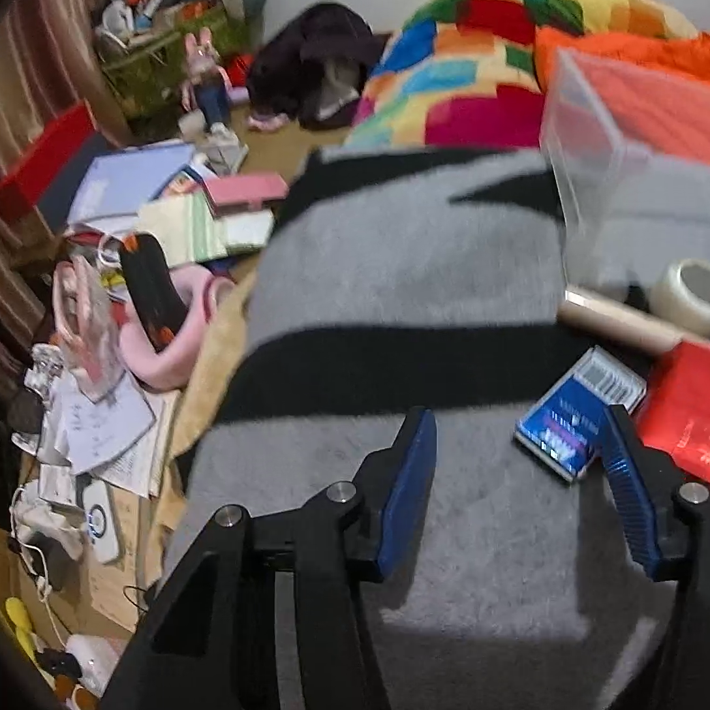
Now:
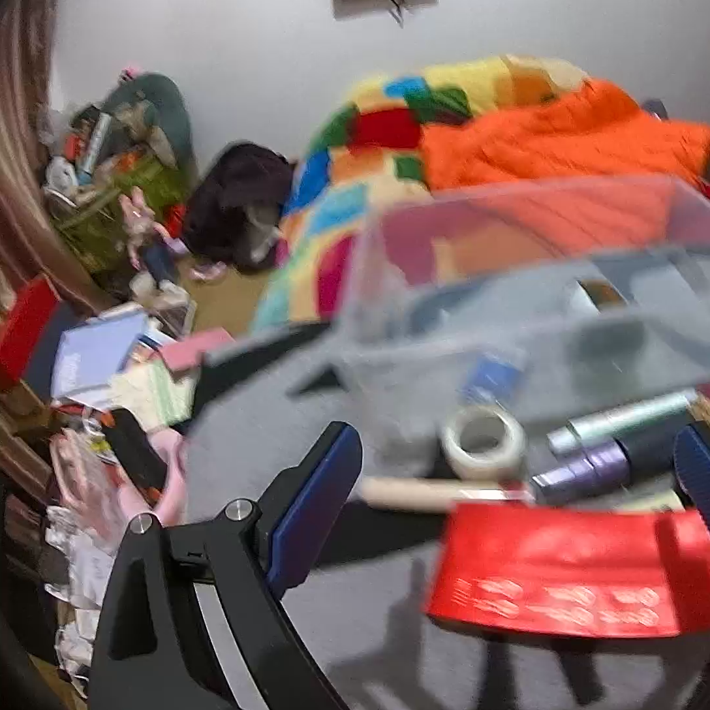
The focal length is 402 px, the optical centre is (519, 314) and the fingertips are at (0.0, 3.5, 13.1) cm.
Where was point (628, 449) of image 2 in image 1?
out of view
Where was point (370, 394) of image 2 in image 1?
[590, 206]
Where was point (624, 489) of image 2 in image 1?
out of view
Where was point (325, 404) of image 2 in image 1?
[497, 214]
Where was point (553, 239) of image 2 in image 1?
[692, 149]
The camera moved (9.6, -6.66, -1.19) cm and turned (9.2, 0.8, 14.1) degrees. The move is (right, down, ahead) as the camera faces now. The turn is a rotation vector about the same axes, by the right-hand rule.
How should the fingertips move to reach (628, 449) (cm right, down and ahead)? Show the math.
Same point in image 1: out of view, so can't triangulate
Estimated depth: about 17.9 cm
Right of the camera: about 5.2 cm
Down from the camera: about 6.5 cm
From the fingertips = (right, down, depth) - fingertips = (5.2, 6.5, 17.9) - (0.0, 3.5, 13.1) = (5.2, 3.0, 4.8) cm
Between the fingers? no
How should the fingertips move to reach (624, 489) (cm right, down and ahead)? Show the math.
Same point in image 1: out of view, so can't triangulate
Estimated depth: about 18.5 cm
Right of the camera: about 5.3 cm
Down from the camera: about 8.9 cm
From the fingertips = (right, down, depth) - fingertips = (5.3, 8.9, 18.5) - (0.0, 3.5, 13.1) = (5.3, 5.4, 5.4) cm
Between the fingers? no
